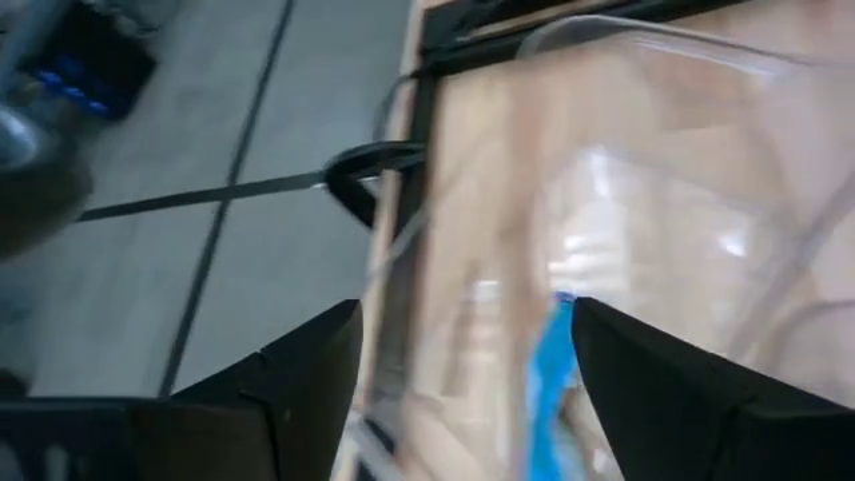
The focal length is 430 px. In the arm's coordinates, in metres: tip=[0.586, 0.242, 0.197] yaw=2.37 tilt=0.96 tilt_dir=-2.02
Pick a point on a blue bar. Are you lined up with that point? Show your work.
Blue bar: pixel (548, 388)
Spot straight below the gripper: (579, 424)
Offset right in the picture ≈ -0.012 m
Offset up in the picture ≈ 0.019 m
Picture right, in the arm's axes = (cos(yaw), sin(yaw)) = (cos(2.37), sin(2.37)) = (-0.717, 0.697)
Picture up, in the arm's axes = (-sin(yaw), cos(yaw)) = (-0.697, -0.717)
Move = offset right × picture right + offset up × picture up = -0.012 × (-0.717, 0.697) + 0.019 × (-0.697, -0.717) = (-0.005, -0.022) m
Goal = tip + move = (0.586, 0.242) + (-0.005, -0.022) = (0.581, 0.220) m
Length of the move = √((-0.005)² + (-0.022)²) = 0.023 m
Lined up (within 0.02 m)? 0.023 ≥ 0.02, so no
